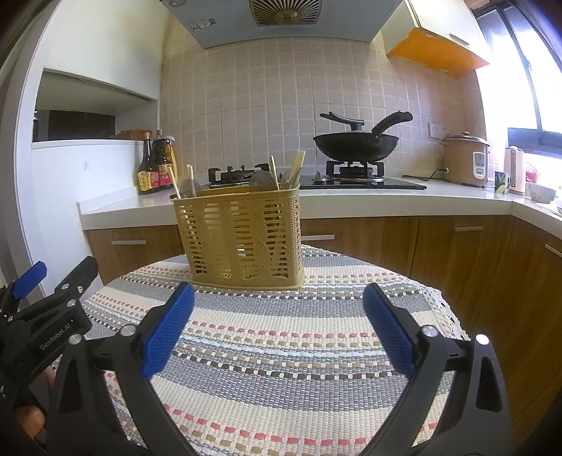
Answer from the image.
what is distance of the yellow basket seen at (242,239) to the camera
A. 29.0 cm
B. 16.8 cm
A
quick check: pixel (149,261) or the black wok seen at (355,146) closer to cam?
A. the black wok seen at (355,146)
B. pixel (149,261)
B
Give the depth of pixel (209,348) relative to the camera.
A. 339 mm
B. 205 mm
B
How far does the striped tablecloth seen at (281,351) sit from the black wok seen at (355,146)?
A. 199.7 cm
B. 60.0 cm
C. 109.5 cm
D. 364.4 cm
B
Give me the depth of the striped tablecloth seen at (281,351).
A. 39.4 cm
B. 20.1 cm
B
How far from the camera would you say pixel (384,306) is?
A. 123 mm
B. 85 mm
B
